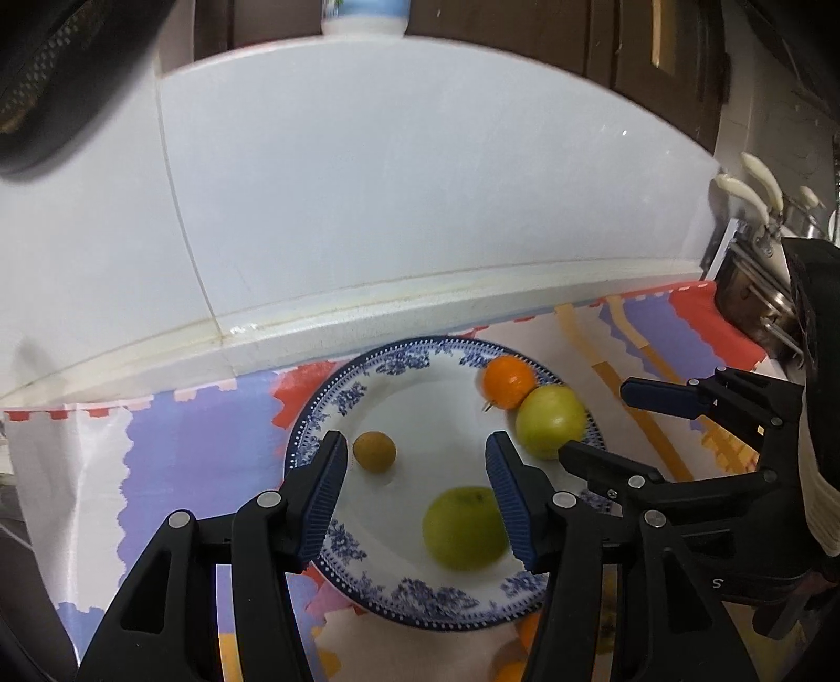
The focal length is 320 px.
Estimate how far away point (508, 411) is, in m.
0.235
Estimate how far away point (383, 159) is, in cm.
18.1
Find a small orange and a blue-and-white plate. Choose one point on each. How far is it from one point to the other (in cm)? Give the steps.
Small orange: at (508, 380), depth ≈ 21.8 cm
Blue-and-white plate: at (415, 392), depth ≈ 24.5 cm
Offset in the image plane ≈ 6.6 cm
Depth offset = 24.5 − 21.8 = 2.7 cm
Total distance = √(offset in the image plane² + depth offset²) = √(6.6² + 2.7²) = 7.1 cm
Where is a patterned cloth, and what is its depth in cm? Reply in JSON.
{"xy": [223, 441], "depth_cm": 20.4}
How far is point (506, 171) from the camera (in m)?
0.212
